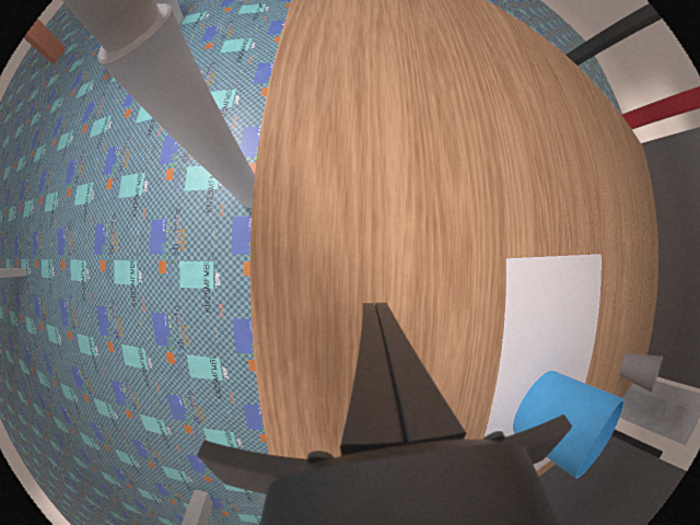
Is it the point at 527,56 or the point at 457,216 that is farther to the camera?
the point at 527,56

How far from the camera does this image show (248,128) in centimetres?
78.8

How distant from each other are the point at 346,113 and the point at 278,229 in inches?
3.65

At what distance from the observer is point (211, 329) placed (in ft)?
2.544

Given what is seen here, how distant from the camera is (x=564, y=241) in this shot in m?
0.193

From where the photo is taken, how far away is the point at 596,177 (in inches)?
8.52

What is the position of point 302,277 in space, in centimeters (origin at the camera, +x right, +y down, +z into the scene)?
(-2.8, 0.9, 14.6)

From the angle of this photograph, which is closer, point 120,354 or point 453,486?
point 453,486

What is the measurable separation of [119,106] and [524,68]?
1.519m

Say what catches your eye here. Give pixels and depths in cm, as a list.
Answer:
- mug (575, 405): 12.9 cm

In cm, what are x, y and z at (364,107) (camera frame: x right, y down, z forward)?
(1.0, -11.0, 15.1)

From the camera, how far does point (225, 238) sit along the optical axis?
30.88 inches

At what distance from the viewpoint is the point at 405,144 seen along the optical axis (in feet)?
0.515

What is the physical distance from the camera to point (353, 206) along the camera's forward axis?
0.494ft

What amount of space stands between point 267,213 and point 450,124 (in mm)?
155

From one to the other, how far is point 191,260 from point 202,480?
113.4 centimetres

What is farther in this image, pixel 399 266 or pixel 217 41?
pixel 217 41

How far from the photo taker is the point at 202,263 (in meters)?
0.769
